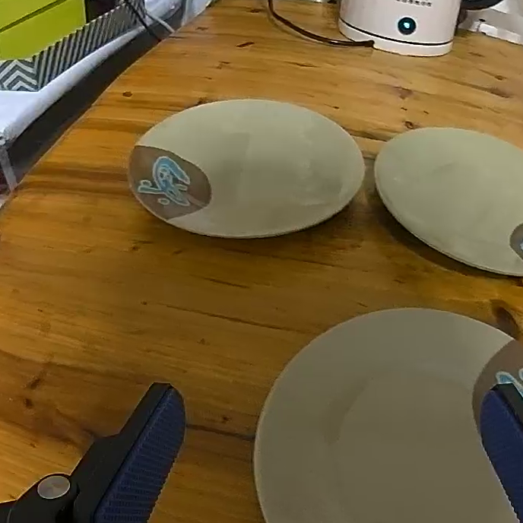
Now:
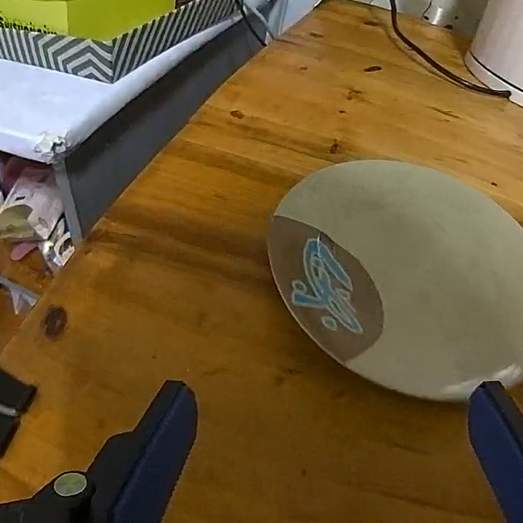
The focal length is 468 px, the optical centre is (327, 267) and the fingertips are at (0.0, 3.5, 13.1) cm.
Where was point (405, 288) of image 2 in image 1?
[230, 175]
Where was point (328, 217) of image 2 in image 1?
[176, 141]
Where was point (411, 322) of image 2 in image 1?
[233, 195]
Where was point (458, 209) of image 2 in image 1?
[281, 121]
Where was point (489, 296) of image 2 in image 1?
[301, 172]
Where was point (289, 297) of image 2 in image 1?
[136, 190]
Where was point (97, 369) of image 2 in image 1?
[15, 261]
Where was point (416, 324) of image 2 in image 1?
[237, 196]
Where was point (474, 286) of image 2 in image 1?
[288, 167]
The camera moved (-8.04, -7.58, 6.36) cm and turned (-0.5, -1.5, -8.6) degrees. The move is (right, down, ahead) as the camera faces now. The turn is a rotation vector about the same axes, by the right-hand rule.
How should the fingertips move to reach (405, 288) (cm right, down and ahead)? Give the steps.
In image 1: (230, 175)
Lens distortion: small
Without the rotation = (230, 175) rotated by (0.5, 1.5, 8.6) degrees = (258, 159)
Shift in x = 258 - 405 = -147 px
Pixels from centre = 258 - 327 = -69 px
Depth = (focal length · move right - pixels from centre · move ahead) / shift = (468 · (-8.04) - (-69) · 6.36) / (-147) = (-3762.72 - (-438.84)) / (-147) = -3323.88 / (-147) = 22.6 cm
Right of the camera = (x - centre x) · depth / focal length = (405 - 327) · 22.6 / 468 = 3.8 cm
Down from the camera = (y - centre y) · depth / focal length = (288 - 267) · 22.6 / 468 = 1.0 cm
Offset = (right, down, depth) - fingertips = (3.8, 1.0, 22.6) - (0.0, 3.5, 13.1) = (3.8, -2.5, 9.5) cm
Between the fingers? no
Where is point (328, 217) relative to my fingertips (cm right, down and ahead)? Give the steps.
In image 1: (176, 141)
Lens distortion: too large to triangulate
Depth by eye ≈ 23.8 cm
Right of the camera = (x - centre x) · depth / focal length = (328 - 327) · 23.8 / 468 = 0.1 cm
Down from the camera = (y - centre y) · depth / focal length = (217 - 267) · 23.8 / 468 = -2.5 cm
Offset = (right, down, depth) - fingertips = (0.1, -2.5, 23.8) - (0.0, 3.5, 13.1) = (0.1, -6.0, 10.7) cm
Between the fingers? no
